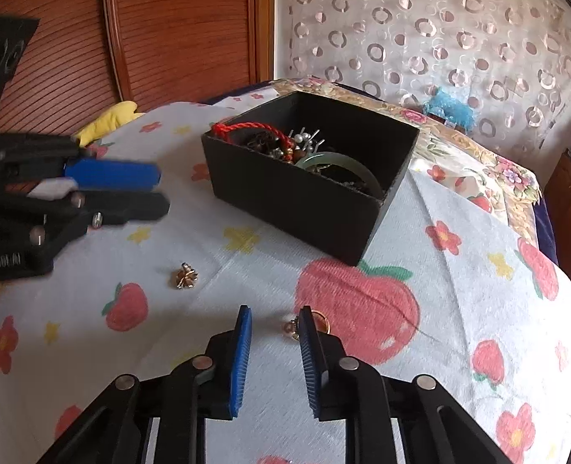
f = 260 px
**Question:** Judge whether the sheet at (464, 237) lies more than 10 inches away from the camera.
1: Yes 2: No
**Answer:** 2: No

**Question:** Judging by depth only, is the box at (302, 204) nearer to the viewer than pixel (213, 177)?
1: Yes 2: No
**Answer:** 1: Yes

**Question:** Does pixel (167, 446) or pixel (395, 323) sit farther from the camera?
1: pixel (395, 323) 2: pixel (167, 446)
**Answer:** 1: pixel (395, 323)

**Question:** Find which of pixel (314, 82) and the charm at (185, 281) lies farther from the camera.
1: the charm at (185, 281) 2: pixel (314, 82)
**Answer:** 2: pixel (314, 82)

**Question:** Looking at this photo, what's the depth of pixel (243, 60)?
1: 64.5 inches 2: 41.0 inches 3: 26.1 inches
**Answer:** 2: 41.0 inches

